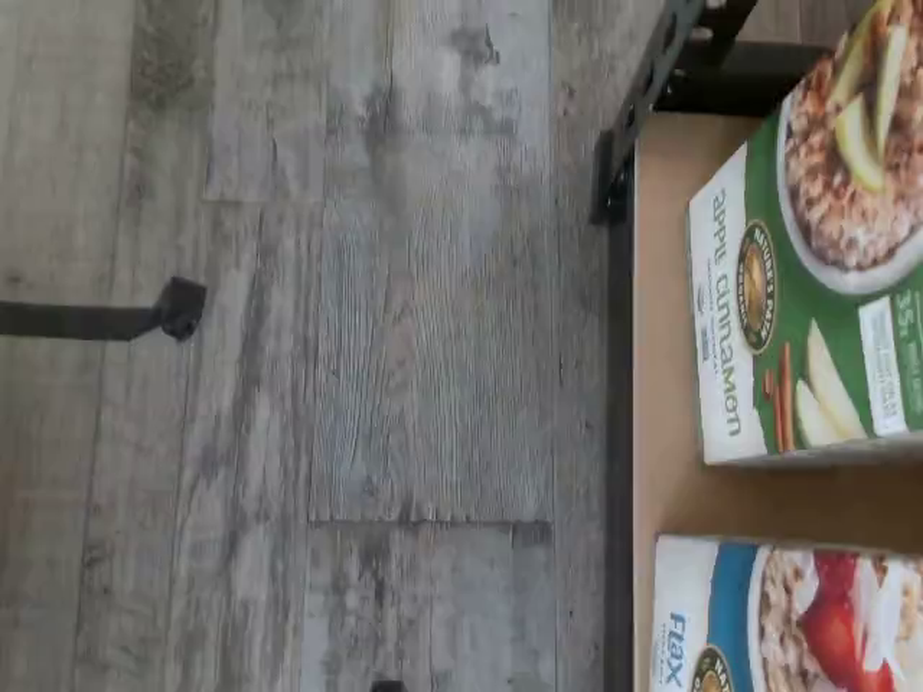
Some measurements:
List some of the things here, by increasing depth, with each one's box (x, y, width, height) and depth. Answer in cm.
green oatmeal box: [688, 0, 235, 464], 28.5 cm
black metal shelf: [590, 0, 238, 691], 39.1 cm

